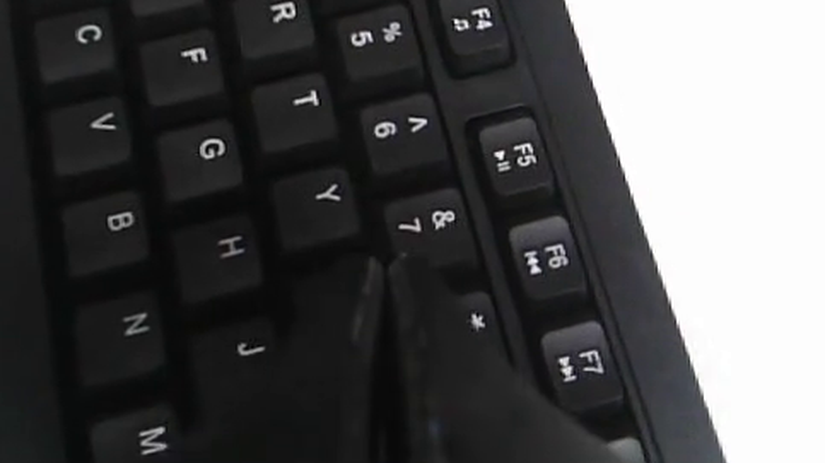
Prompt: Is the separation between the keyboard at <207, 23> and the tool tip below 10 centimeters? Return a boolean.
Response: True

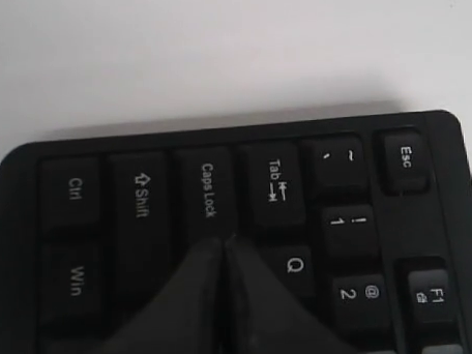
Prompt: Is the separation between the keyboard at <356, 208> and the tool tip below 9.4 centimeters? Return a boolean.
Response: True

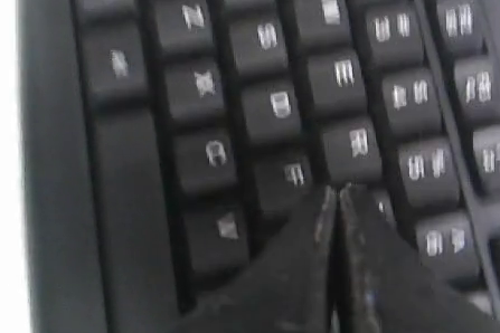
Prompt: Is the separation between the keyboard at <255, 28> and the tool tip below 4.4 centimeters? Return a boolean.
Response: False

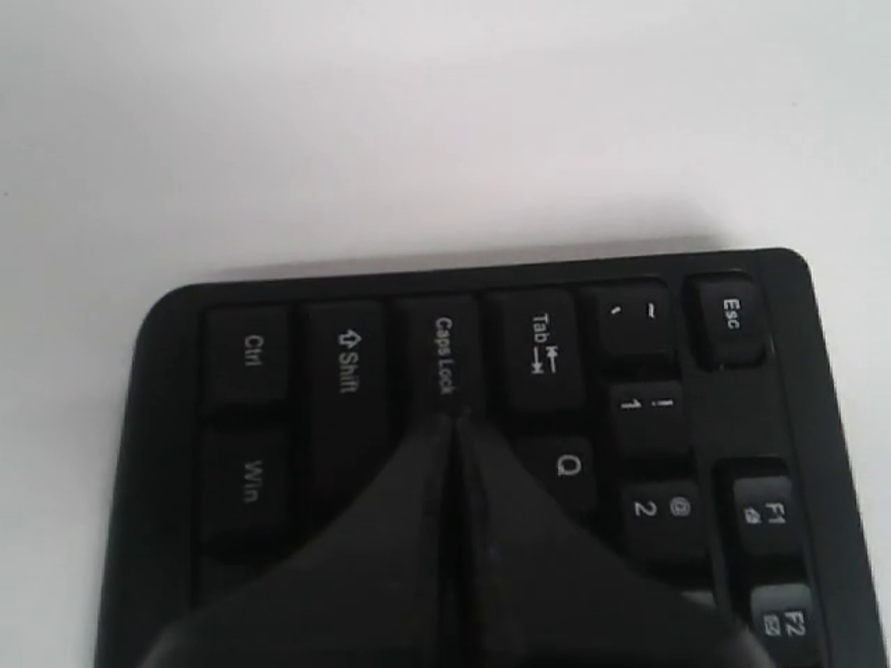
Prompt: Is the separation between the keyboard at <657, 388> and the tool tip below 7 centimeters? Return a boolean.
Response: True

